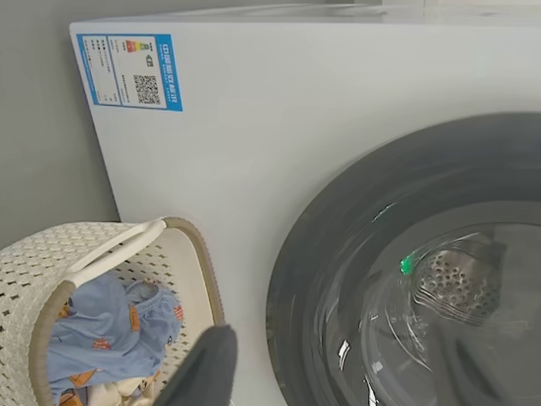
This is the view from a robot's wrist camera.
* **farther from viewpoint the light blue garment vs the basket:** The light blue garment.
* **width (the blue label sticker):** 6.7 centimetres.
